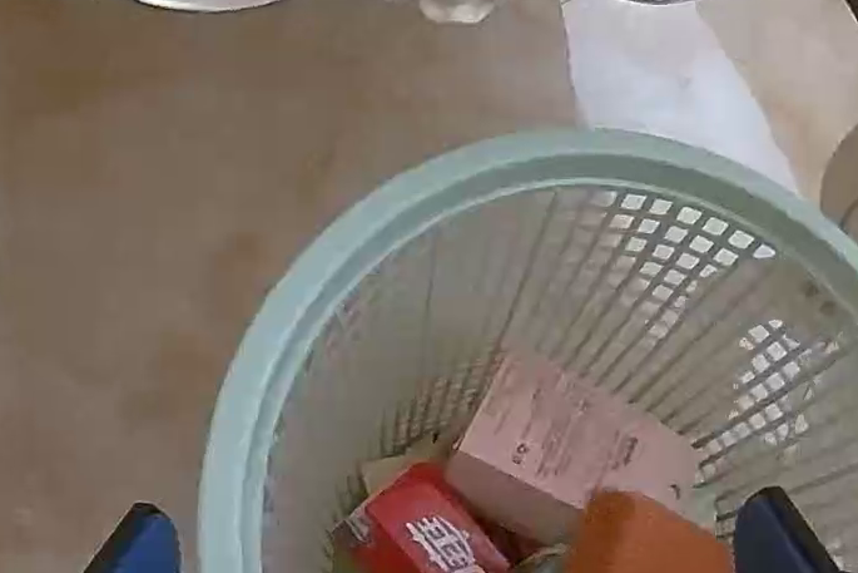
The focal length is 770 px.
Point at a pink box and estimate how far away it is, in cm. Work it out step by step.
Position in the image: (549, 439)
Opposite edges: (538, 539), (611, 396)
Apparent size = √((611 − 538)² + (539 − 396)²) = 161 px
Actual size ≈ 7.2 cm
Depth = focal length × actual size / apparent size = 770 × 7.2 / 161 = 34.4 cm
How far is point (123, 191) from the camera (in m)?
0.467
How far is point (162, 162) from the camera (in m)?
0.481
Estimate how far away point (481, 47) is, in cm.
57.3
